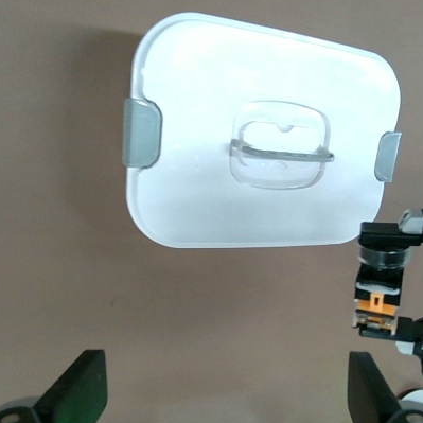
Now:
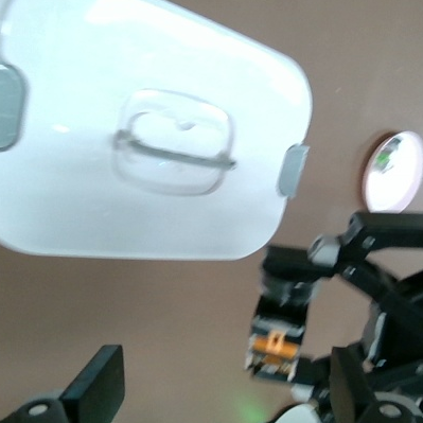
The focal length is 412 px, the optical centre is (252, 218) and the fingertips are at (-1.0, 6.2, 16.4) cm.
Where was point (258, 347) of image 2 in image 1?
[362, 308]
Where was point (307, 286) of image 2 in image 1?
[400, 254]
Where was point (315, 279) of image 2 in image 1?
[405, 247]
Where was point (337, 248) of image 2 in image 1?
[422, 219]
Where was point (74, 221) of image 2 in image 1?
[204, 218]
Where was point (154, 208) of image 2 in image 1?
[266, 202]
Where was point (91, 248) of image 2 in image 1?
[219, 240]
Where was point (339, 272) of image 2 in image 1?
out of view
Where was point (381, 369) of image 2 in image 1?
out of view
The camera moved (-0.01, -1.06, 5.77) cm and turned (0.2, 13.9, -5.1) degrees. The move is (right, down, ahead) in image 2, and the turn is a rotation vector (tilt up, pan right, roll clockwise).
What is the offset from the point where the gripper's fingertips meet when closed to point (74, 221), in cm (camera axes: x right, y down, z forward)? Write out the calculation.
Match in image 1: (204, 218)
Lens distortion: small
With the camera's turn undone = (204, 218) rotated by (-0.2, -13.9, 5.1) degrees = (98, 210)
Parallax in x = 98 - 74 = 24 px
Pixels from centre = 98 - 252 = -154 px
Depth = (focal length * move right - pixels from centre * move ahead) / parallax = (412 * (-0.01) - (-154) * 5.77) / 24 = (-4.12 - (-888.58)) / 24 = 884.46 / 24 = 36.9 cm
Right of the camera = (x - centre x) * depth / focal length = (74 - 252) * 36.9 / 412 = -15.9 cm
Down from the camera = (y - centre y) * depth / focal length = (221 - 218) * 36.9 / 412 = 0.3 cm
From the fingertips = (right, down, depth) - fingertips = (-15.9, 0.3, 36.9) - (-1.0, 6.2, 16.4) = (-14.9, -5.9, 20.5) cm
Between the fingers? no
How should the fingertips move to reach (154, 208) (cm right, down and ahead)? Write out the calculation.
Match in image 1: (266, 202)
Lens distortion: small
With the camera's turn undone = (266, 202) rotated by (-0.2, -13.9, 5.1) degrees = (166, 200)
Parallax in x = 166 - 154 = 12 px
Pixels from centre = 166 - 252 = -86 px
Depth = (focal length * move right - pixels from centre * move ahead) / parallax = (412 * (-0.01) - (-86) * 5.77) / 12 = (-4.12 - (-496.22)) / 12 = 492.1 / 12 = 41.0 cm
Right of the camera = (x - centre x) * depth / focal length = (154 - 252) * 41.0 / 412 = -9.8 cm
Down from the camera = (y - centre y) * depth / focal length = (208 - 218) * 41.0 / 412 = -1.0 cm
From the fingertips = (right, down, depth) - fingertips = (-9.8, -1.0, 41.0) - (-1.0, 6.2, 16.4) = (-8.8, -7.2, 24.6) cm
Between the fingers? no
